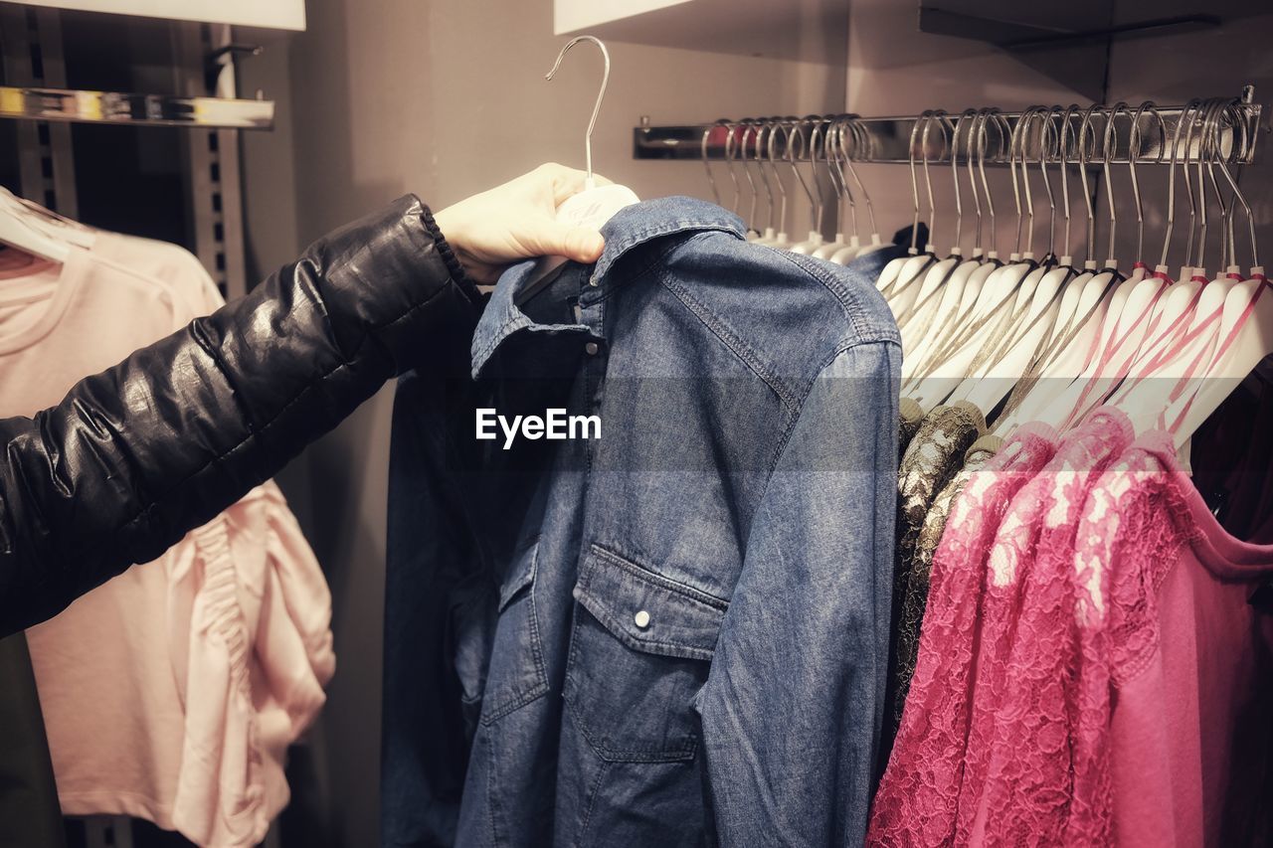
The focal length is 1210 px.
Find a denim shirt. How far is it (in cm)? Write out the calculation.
Location: (646, 554)
Endpoints: (555, 844), (739, 223)
Apparent span = √((739 − 555)² + (844 − 223)²) = 648 px
Actual span ≈ 45.5 cm
Depth = focal length × actual span / apparent span = 1210 × 45.5 / 648 = 85.0 cm
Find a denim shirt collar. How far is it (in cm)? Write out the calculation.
Location: (617, 246)
Endpoints: (473, 335), (708, 203)
Apparent span = √((708 − 473)² + (335 − 203)²) = 270 px
Actual span ≈ 18.8 cm
Depth = focal length × actual span / apparent span = 1210 × 18.8 / 270 = 84.3 cm
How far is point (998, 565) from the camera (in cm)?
71.4
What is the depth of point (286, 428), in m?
0.882
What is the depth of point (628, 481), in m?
0.863
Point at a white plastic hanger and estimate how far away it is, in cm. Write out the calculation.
Location: (991, 298)
Endpoints: (930, 408), (1041, 107)
Apparent span = √((1041 − 930)² + (408 − 107)²) = 321 px
Actual span ≈ 23.9 cm
Depth = focal length × actual span / apparent span = 1210 × 23.9 / 321 = 90.1 cm
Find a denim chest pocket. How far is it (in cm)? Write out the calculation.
Location: (639, 660)
Endpoints: (635, 563), (644, 762)
Apparent span = √((644 − 635)² + (762 − 563)²) = 199 px
Actual span ≈ 14.0 cm
Depth = focal length × actual span / apparent span = 1210 × 14.0 / 199 = 85.1 cm
